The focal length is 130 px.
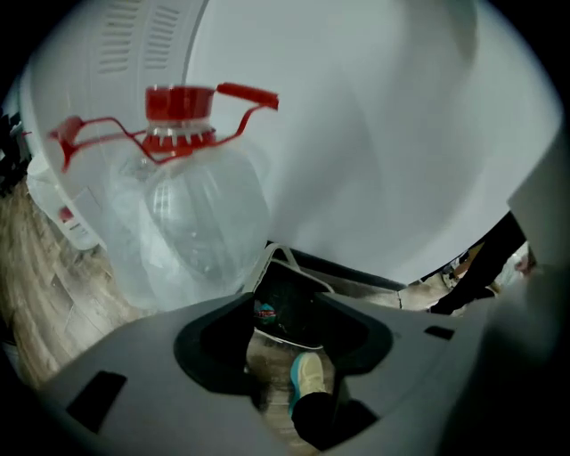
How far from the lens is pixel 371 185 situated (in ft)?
0.919

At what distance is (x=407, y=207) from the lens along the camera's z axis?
296 millimetres

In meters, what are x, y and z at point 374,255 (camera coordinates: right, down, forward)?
(0.351, 0.106, 0.470)

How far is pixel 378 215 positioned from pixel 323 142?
0.829 feet

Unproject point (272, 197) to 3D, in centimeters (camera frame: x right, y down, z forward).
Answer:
(-3.4, -8.4, 35.5)

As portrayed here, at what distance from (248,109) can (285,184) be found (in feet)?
0.606

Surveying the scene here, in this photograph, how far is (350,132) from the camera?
0.689 feet

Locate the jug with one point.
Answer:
[191, 223]

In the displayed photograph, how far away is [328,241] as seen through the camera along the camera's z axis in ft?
1.494

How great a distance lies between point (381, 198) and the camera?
29.7 centimetres

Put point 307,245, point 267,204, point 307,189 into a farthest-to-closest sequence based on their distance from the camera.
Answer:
1. point 307,245
2. point 267,204
3. point 307,189

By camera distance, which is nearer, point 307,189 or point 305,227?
point 307,189

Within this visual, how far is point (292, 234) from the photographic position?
1.499 feet

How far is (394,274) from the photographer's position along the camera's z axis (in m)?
0.571

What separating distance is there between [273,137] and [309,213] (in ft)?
0.706

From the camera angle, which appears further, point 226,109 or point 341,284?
point 341,284

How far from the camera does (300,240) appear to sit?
1.561ft

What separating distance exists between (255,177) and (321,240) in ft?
0.962
